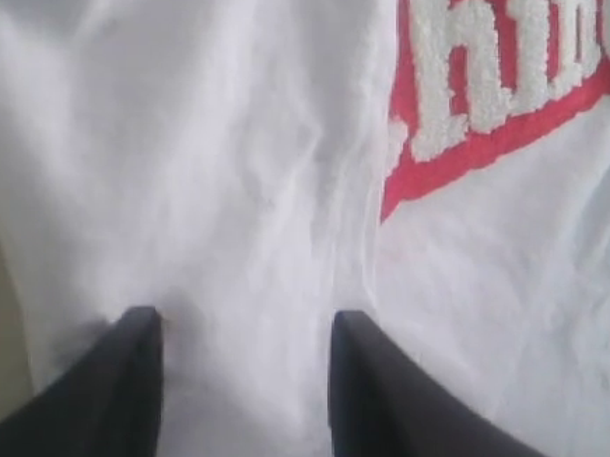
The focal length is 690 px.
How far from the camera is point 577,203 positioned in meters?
0.283

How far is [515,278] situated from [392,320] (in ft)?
0.232

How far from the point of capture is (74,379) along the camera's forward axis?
0.314 ft

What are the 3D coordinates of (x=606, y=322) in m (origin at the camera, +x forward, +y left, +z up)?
(0.330, -0.138, -0.043)

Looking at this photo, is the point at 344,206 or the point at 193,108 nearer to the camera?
the point at 193,108

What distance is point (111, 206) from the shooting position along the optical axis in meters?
0.128

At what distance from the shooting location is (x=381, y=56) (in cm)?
17.9

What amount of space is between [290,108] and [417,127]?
5.8 cm

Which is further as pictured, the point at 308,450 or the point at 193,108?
the point at 308,450

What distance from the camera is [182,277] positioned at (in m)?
0.144

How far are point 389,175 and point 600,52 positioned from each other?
0.453ft

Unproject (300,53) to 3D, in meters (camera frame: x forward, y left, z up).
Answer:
(0.160, 0.001, 0.041)

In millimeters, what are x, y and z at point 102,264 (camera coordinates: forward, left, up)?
(128, 38, -7)

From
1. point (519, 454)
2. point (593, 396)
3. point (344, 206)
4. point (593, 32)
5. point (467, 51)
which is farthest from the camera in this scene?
point (593, 396)

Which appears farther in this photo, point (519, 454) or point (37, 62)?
point (37, 62)

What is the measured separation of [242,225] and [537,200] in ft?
0.478

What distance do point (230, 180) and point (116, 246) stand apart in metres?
0.032

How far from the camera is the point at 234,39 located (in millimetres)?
146

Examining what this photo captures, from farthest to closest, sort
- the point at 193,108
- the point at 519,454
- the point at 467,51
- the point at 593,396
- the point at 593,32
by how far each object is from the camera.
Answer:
the point at 593,396, the point at 593,32, the point at 467,51, the point at 193,108, the point at 519,454

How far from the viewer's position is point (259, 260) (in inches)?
6.19

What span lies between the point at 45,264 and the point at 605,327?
280 mm

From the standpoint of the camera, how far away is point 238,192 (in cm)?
15.3

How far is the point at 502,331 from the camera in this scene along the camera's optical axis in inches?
9.92
